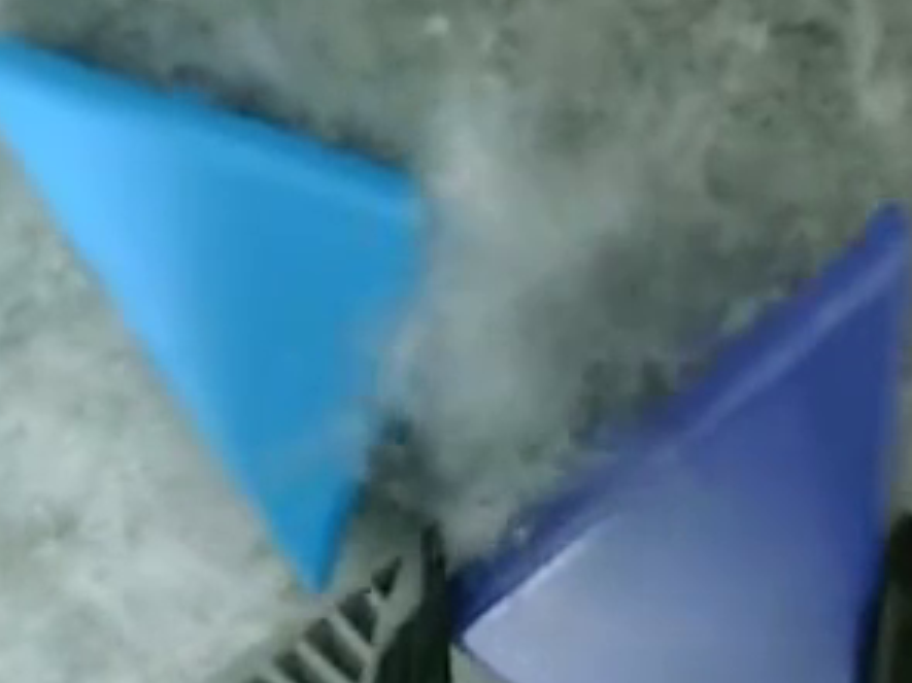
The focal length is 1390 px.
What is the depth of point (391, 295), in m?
0.11
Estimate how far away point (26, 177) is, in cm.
10.3
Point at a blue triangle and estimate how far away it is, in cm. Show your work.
Pixel: (251, 248)
Endpoints: (132, 327), (369, 165)
Size in the image = sqrt((369 - 132)**2 + (327 - 165)**2) = 287 px
Physical size ~ 2.1 cm
Distance = focal length * physical size / size in the image = 1390 * 2.1 / 287 = 10.2 cm
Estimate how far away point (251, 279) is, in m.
0.10
